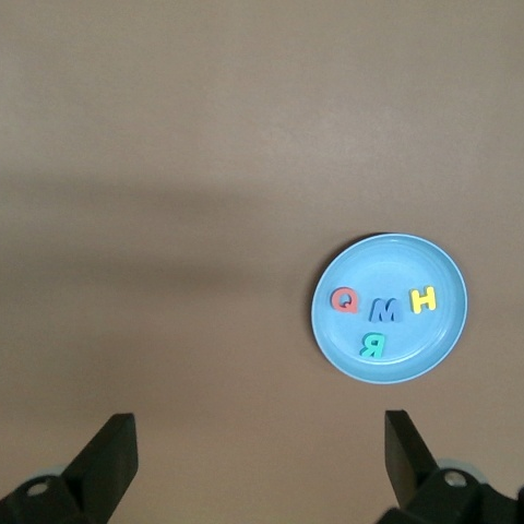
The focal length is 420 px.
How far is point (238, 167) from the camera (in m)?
0.50
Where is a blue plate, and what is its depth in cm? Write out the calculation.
Location: (390, 297)
Edges: (312, 308), (466, 308)
Span in the image = 466 − 312 = 154 px
Physical span ≈ 19.5 cm
Depth = focal length × physical span ÷ span in the image = 420 × 19.5 ÷ 154 = 53.2 cm
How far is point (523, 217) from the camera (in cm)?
53.2
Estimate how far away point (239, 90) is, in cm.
48.2
